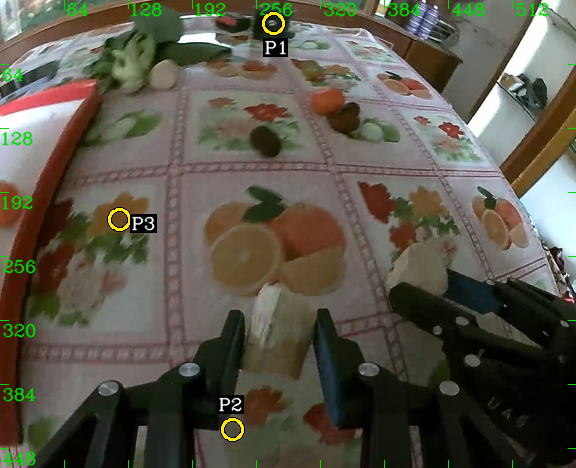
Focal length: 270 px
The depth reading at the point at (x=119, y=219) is 15.0 centimeters.
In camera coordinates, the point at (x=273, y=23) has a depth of 33.7 centimeters.
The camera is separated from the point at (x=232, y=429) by 10.5 centimeters.
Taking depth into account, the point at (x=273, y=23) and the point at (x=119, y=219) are 38.4 centimeters apart.
